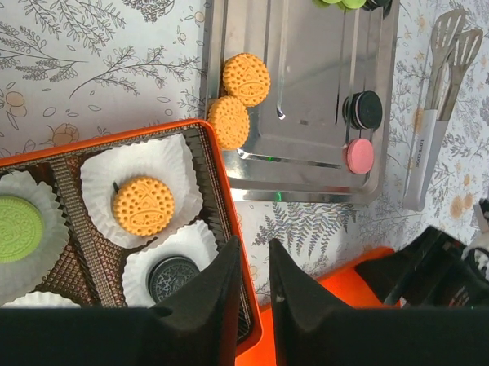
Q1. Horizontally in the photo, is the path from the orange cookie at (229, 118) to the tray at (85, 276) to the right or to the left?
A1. left

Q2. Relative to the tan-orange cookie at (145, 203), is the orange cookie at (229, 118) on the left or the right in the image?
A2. right

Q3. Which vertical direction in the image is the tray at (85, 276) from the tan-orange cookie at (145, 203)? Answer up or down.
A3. down

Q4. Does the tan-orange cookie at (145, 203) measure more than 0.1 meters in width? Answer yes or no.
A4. no

